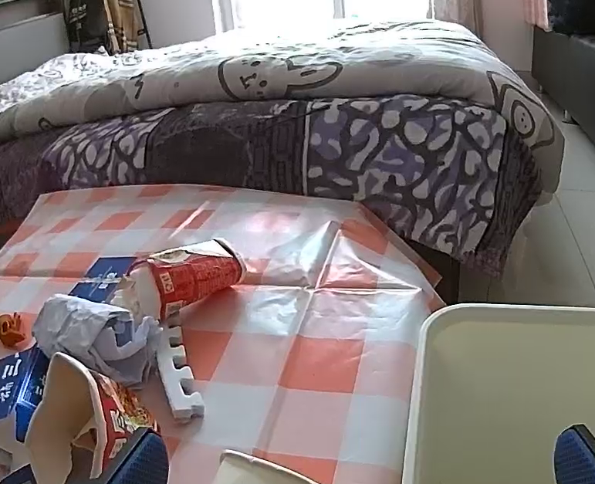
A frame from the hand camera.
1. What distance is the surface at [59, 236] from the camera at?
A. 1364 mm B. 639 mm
B. 639 mm
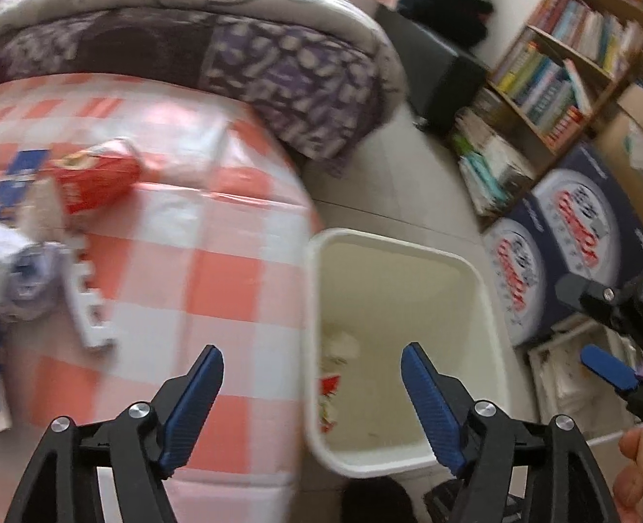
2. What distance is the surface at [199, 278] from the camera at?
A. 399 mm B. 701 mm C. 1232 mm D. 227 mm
D. 227 mm
